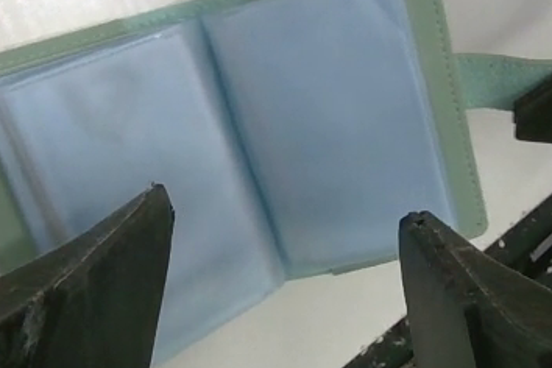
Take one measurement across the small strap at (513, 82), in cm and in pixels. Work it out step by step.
Physical size ≈ 1.7 cm
Edge pixels: (512, 108), (515, 59)
Apparent size = √((515 - 512)² + (108 - 59)²) = 49 px
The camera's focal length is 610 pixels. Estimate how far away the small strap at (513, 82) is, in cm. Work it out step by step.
Depth = focal length × physical size / apparent size = 610 × 1.7 / 49 = 21.2 cm
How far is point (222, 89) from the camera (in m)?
0.195
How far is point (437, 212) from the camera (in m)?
0.200
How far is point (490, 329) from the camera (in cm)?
8.0
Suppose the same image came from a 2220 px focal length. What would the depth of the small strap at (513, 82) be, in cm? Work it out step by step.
Depth = focal length × physical size / apparent size = 2220 × 1.7 / 49 = 77.0 cm
